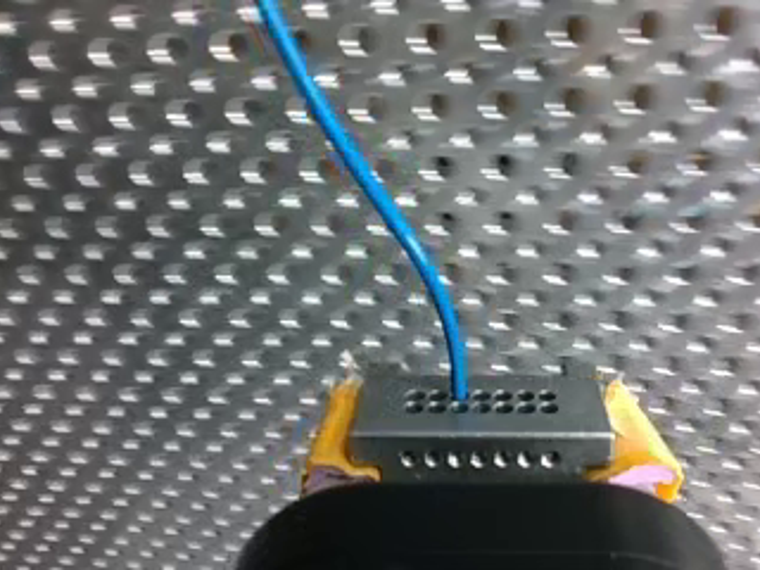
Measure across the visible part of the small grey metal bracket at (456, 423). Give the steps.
True span ~ 4.3 cm
Edge pixels: (355, 423), (609, 423)
Span in pixels = 609 - 355 = 254 px
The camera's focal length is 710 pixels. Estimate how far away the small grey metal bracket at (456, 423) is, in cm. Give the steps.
Distance = focal length * true span / span in pixels = 710 * 4.3 / 254 = 12.0 cm
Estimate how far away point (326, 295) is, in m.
0.26
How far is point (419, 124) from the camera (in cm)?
22.1
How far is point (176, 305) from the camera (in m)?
0.27
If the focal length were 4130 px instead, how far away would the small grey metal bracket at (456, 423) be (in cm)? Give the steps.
Distance = focal length * true span / span in pixels = 4130 * 4.3 / 254 = 69.9 cm
